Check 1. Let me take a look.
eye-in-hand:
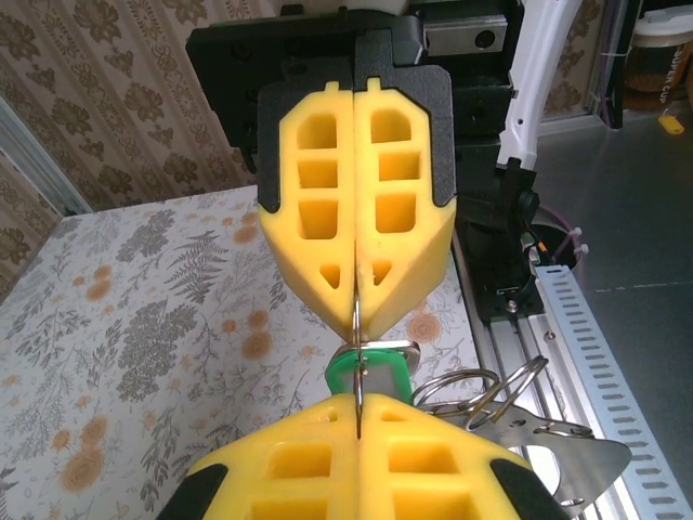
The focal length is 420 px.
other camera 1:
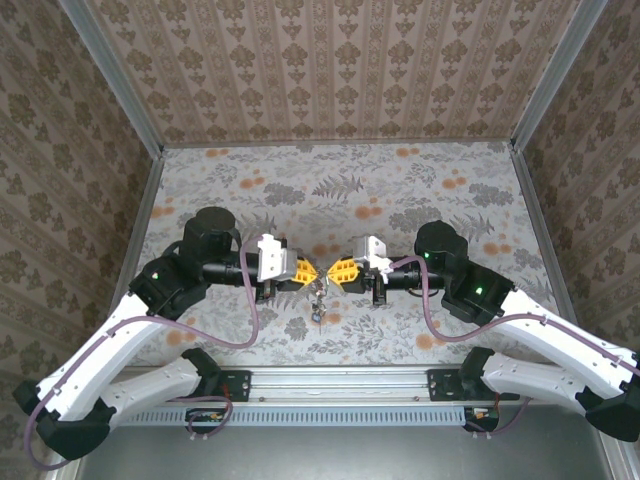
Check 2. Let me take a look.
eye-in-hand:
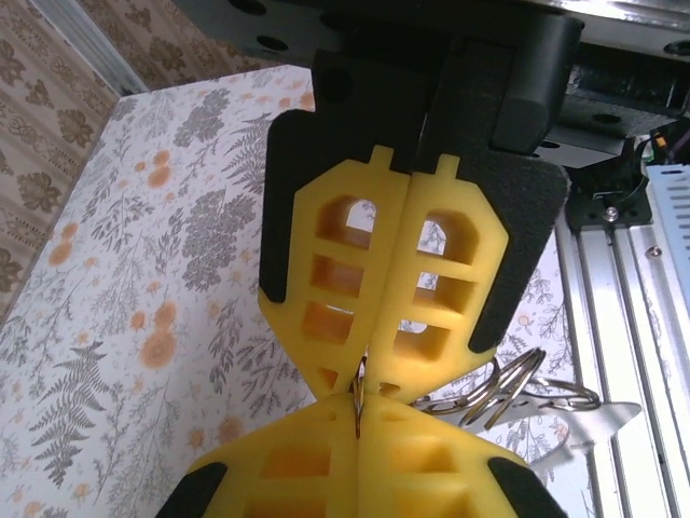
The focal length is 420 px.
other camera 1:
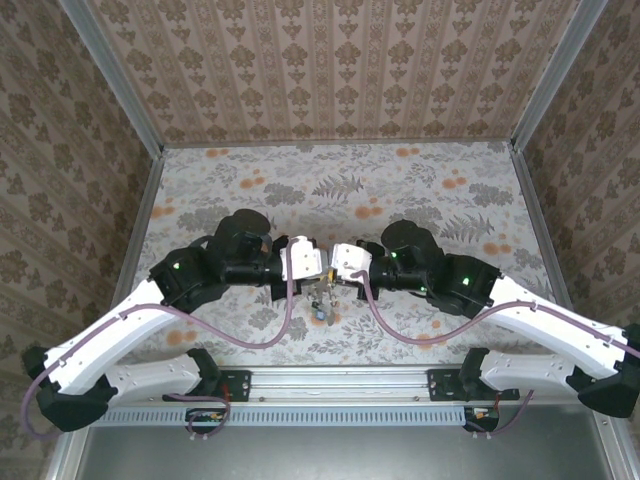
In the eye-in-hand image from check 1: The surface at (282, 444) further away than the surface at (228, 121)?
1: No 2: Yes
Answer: 1
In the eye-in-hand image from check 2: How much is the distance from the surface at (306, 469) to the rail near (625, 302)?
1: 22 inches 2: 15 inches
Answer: 2
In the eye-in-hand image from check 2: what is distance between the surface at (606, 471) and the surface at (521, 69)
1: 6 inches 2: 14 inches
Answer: 2
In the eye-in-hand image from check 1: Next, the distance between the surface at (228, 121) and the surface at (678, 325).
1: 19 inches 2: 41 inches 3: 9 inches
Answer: 1
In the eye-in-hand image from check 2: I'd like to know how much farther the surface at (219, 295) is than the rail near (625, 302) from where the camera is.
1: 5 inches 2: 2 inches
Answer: 1
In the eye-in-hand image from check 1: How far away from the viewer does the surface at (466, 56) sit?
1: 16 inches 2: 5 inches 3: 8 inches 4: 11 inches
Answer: 2
